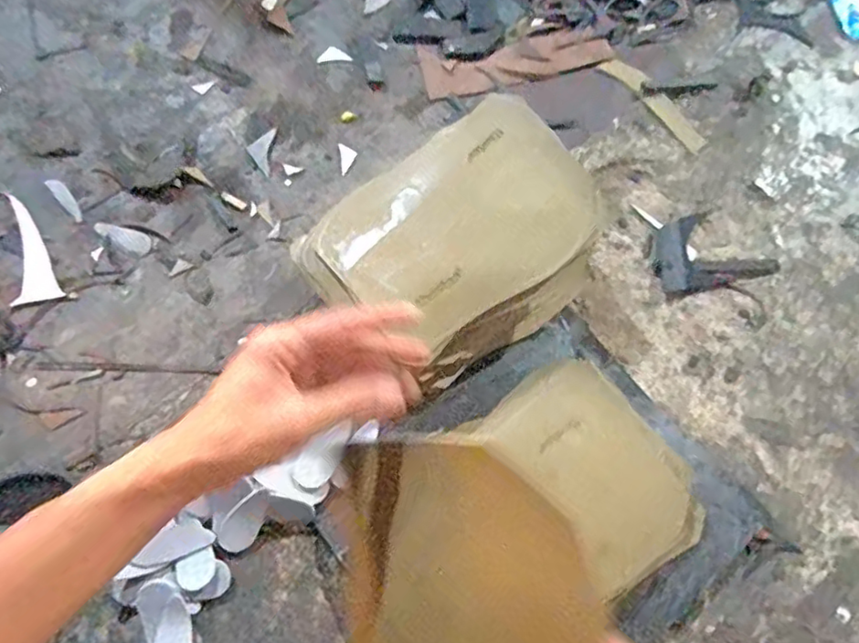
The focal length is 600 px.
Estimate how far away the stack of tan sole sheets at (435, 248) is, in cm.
60.2
